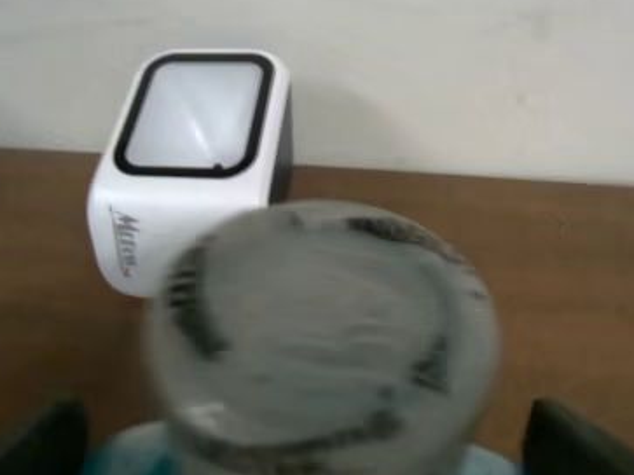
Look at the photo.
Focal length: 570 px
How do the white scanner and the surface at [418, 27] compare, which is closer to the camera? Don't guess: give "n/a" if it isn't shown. The white scanner
